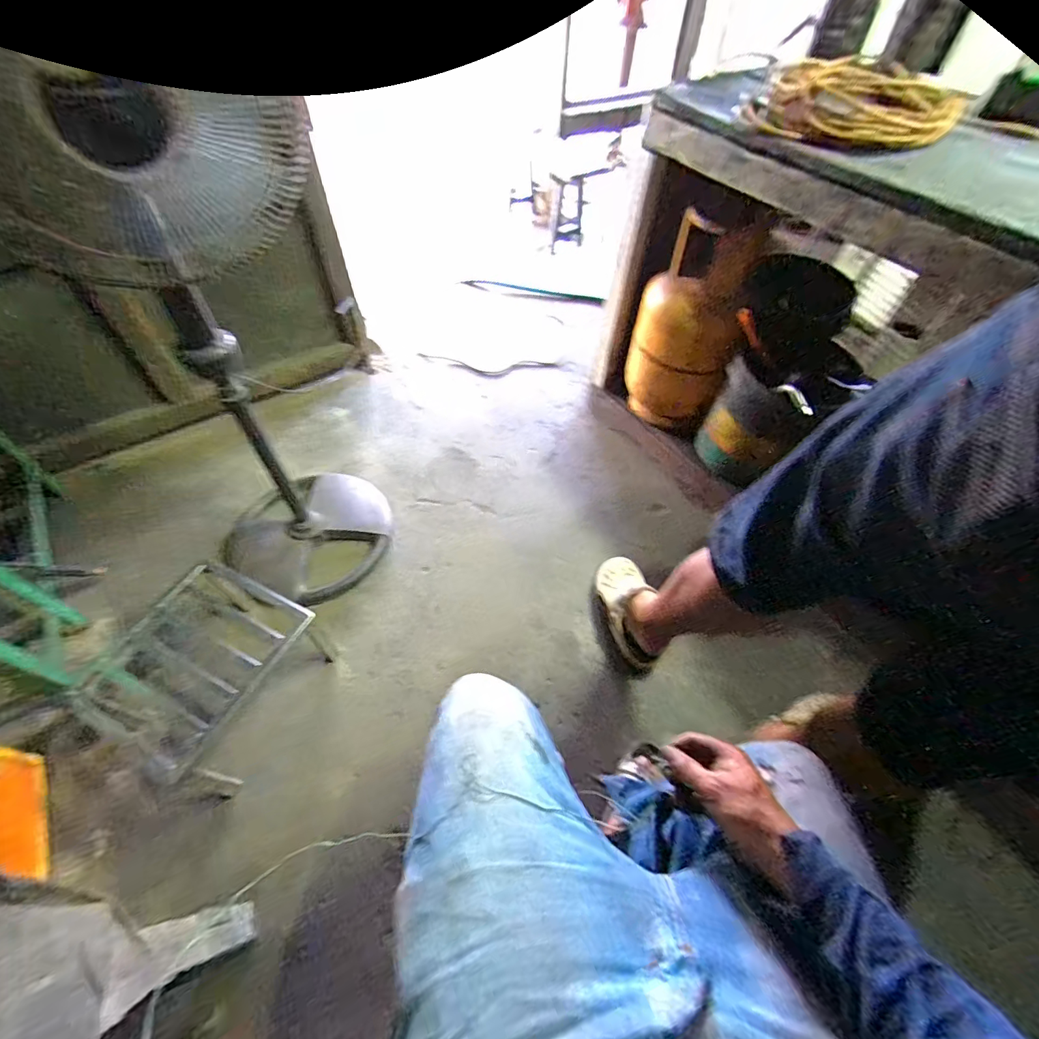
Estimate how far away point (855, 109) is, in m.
0.877
